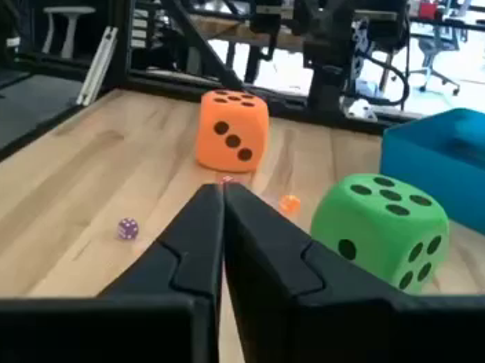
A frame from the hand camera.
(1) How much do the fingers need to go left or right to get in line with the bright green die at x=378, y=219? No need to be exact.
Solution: right: 13 centimetres
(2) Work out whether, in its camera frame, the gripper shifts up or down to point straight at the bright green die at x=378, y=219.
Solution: down
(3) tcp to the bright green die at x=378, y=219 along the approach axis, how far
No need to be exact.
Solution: approximately 19 centimetres
